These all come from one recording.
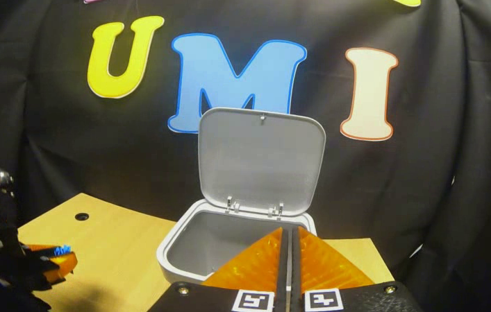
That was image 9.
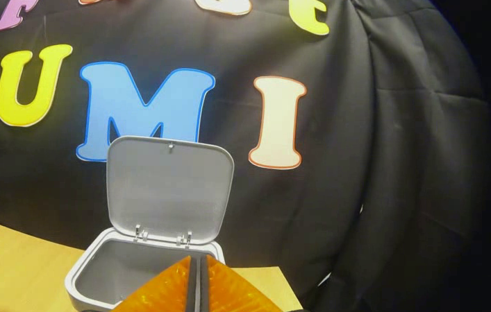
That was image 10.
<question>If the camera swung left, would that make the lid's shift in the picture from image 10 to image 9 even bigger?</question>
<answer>Yes</answer>
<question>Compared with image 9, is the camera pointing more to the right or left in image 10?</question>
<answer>Right</answer>
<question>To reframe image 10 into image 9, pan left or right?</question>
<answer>Left</answer>
